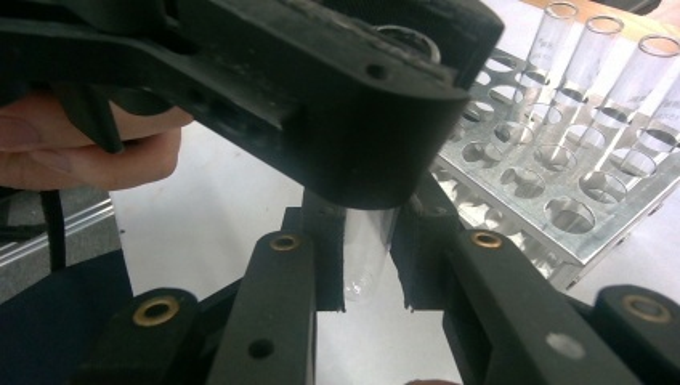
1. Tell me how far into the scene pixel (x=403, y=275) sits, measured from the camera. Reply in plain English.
Somewhere near 10.1 centimeters.
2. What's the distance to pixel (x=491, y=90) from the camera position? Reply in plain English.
The camera is 20.1 centimeters from pixel (x=491, y=90).
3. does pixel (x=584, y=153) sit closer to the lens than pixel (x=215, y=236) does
yes
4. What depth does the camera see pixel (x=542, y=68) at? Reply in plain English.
The camera is 19.8 centimeters from pixel (x=542, y=68).
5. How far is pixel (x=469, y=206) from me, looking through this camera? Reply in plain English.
Looks like 17.3 centimeters.
